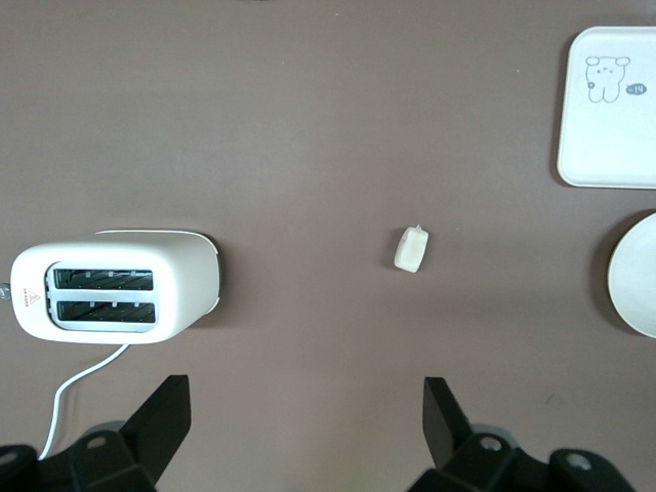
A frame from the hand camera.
Distance of the bun at (410, 249) from the lens? Measure in centimetres.
58.6cm

how to center the jaws on the bun at (410, 249)? left or right, up or down, how much
Measure in centimetres.
right by 12.6cm and up by 2.6cm

